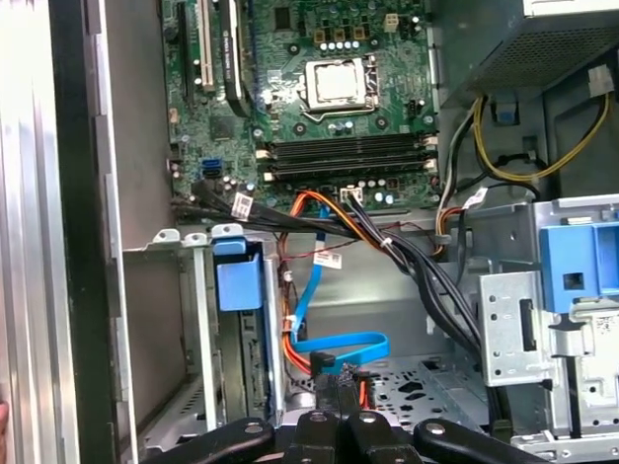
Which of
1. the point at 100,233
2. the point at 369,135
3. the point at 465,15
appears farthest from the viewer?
the point at 369,135

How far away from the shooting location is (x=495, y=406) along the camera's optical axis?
0.750 ft

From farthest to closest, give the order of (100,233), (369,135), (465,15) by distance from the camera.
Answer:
1. (369,135)
2. (465,15)
3. (100,233)

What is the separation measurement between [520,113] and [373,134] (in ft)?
0.47

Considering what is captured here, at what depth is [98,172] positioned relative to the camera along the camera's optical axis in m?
0.20

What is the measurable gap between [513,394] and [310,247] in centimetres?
19.2

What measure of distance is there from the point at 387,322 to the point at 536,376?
0.559 ft

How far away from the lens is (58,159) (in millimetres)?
201

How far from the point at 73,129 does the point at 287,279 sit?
0.545 ft

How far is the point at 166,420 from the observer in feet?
0.82

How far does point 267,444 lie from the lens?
0.11m

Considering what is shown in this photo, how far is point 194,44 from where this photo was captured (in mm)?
358

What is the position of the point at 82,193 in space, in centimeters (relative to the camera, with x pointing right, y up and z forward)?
(-11.7, 2.0, 20.1)

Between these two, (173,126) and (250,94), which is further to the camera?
(173,126)

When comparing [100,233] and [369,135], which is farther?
[369,135]

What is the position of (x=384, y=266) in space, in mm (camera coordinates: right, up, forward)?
(72, -33, 374)

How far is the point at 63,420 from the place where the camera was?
0.37 metres

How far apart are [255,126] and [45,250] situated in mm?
236

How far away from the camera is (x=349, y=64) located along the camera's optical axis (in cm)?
35.7

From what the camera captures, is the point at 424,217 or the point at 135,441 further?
the point at 424,217

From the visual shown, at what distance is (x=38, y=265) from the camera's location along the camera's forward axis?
14.78 inches

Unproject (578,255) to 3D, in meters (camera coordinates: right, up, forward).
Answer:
(0.140, -0.012, 0.202)

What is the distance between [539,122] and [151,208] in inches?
14.06
